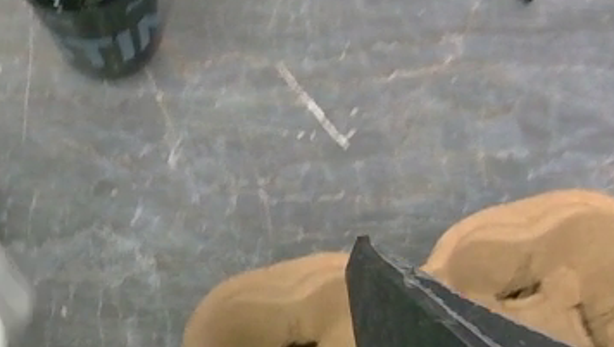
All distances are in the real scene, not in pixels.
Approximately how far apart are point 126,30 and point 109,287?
143 millimetres

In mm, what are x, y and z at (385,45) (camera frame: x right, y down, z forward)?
(46, -79, 479)

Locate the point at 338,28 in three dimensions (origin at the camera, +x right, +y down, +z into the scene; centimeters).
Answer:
(1.8, -9.1, 48.2)

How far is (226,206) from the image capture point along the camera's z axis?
427 millimetres

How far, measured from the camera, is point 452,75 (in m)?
0.472

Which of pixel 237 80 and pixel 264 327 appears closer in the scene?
pixel 264 327

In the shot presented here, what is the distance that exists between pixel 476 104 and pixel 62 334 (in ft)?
0.897

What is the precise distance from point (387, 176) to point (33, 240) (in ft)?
0.677

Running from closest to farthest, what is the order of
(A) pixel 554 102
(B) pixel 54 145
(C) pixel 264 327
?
(C) pixel 264 327 < (B) pixel 54 145 < (A) pixel 554 102

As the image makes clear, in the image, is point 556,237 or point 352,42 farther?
point 352,42

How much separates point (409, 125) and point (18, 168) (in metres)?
0.235

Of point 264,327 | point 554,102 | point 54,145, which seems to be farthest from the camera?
point 554,102

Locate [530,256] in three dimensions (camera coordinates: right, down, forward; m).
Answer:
(0.098, 0.037, 0.359)

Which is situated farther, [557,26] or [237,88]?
[557,26]

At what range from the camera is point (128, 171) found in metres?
0.432

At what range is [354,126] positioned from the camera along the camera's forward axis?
453 mm

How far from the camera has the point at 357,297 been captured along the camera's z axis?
0.478 ft

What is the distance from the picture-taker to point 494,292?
37.1cm

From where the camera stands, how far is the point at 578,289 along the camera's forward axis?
0.374 m

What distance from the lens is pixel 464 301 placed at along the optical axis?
0.117m

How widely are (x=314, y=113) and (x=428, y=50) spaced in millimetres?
82

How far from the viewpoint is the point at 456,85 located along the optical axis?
0.469m
